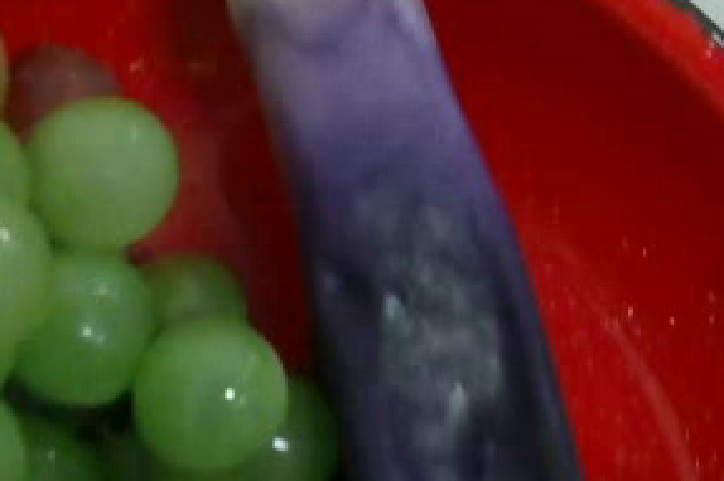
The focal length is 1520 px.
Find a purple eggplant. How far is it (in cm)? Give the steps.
Location: (427, 421)
Endpoints: (320, 373), (544, 325)
Size in pixels = sqrt((544 - 320)^2 + (373 - 325)^2) = 229 px
Physical size: about 3.2 cm
Depth = focal length * physical size / size in pixels = 1520 * 3.2 / 229 = 21.2 cm
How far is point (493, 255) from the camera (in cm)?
20.7
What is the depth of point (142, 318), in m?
0.205
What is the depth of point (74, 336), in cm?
19.9
